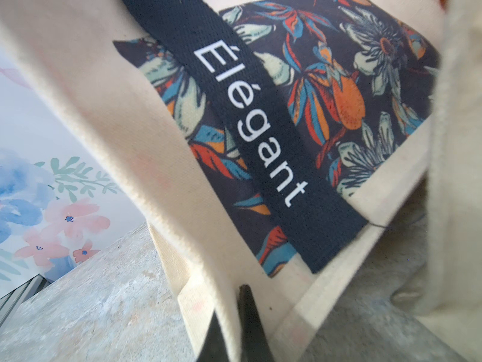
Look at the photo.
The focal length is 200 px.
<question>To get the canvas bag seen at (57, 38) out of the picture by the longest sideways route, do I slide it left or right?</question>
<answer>Right.</answer>
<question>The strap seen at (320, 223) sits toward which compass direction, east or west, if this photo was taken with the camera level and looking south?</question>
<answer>West.</answer>
